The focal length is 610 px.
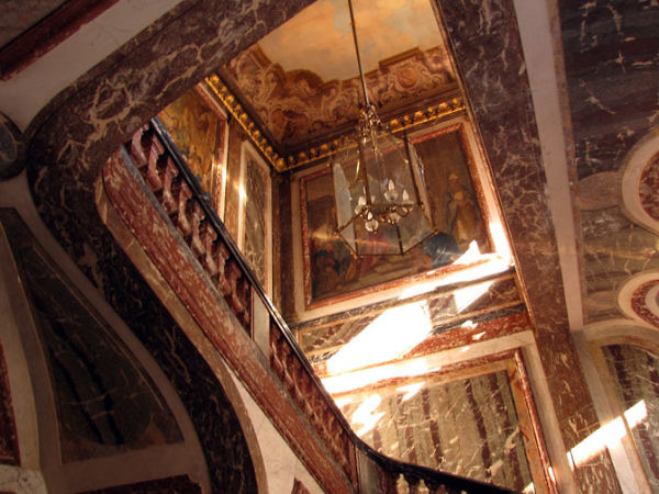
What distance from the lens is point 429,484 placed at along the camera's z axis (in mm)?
4793

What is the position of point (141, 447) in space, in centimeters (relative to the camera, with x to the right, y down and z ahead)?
(-129, 137, 421)

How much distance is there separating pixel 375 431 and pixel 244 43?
16.5 ft

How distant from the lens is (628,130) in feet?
13.9

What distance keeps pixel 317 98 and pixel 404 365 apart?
4.67 metres

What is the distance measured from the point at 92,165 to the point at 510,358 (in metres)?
5.20

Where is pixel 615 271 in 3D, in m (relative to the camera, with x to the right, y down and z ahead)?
(2.64, 0.23, 5.66)

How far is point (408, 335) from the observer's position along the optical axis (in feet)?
24.6

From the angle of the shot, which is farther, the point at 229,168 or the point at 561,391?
the point at 229,168

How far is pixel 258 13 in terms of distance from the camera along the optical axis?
120 inches

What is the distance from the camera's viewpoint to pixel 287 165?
10.1 meters

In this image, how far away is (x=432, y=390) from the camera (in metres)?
6.99

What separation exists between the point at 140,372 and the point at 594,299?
4.42 m

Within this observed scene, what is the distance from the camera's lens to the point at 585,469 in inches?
231

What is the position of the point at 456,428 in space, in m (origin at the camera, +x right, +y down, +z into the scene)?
(1.37, 1.96, 6.62)

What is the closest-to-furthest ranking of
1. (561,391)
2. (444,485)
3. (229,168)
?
(444,485) < (561,391) < (229,168)

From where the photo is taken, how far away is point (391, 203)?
530 centimetres

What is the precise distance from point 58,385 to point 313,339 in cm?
420

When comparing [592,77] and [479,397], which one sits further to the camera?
[479,397]

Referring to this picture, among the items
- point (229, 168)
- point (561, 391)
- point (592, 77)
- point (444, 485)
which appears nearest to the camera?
point (592, 77)

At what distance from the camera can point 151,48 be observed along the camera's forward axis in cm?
302

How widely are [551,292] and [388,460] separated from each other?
2.29 metres

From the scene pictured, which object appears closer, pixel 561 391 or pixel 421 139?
pixel 561 391
